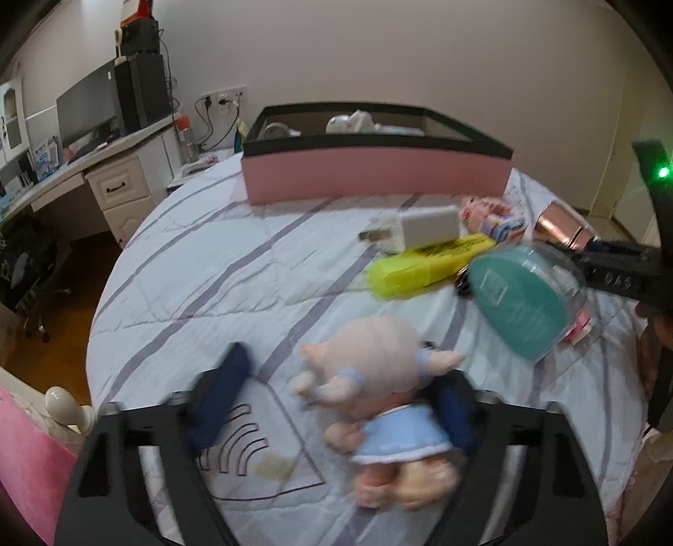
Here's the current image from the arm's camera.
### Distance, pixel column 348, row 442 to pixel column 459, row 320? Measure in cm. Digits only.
8.7

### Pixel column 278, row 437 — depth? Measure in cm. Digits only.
8.5

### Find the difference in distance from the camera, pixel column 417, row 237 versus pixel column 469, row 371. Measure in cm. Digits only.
4.0

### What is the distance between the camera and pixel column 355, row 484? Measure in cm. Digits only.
7.1

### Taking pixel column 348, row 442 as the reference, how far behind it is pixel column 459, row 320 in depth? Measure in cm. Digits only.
5.0

